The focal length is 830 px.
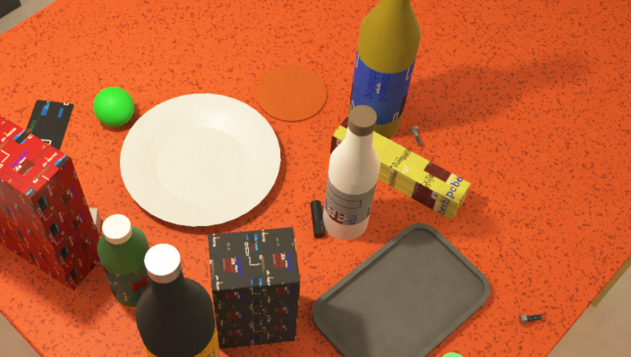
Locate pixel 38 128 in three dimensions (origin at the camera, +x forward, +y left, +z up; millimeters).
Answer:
(1150, 382, 69)

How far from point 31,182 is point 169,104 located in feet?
1.123

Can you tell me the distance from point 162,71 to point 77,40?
140mm

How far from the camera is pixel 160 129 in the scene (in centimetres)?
114.8

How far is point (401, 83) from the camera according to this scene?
3.507 feet

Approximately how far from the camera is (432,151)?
3.825 ft

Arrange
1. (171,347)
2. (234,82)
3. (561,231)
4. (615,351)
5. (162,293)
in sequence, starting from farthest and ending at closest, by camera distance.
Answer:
1. (615,351)
2. (234,82)
3. (561,231)
4. (171,347)
5. (162,293)

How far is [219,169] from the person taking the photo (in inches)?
44.33

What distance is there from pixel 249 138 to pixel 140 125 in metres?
0.149

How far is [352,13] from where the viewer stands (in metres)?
1.296

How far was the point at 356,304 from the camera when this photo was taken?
3.389 ft

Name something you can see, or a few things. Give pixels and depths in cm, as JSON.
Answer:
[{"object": "coaster", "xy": [291, 93], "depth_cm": 120.1}, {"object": "box", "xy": [413, 174], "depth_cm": 109.1}, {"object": "ball", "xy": [113, 107], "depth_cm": 111.7}, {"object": "battery", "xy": [317, 219], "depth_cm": 108.2}]

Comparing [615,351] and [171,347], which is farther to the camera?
[615,351]

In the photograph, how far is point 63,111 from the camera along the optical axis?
116.8cm

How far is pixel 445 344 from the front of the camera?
1.015 m

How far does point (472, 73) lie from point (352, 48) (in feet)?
0.603

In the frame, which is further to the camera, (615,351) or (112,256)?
(615,351)

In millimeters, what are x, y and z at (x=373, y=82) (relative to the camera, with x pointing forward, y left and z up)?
(1063, -75, 122)
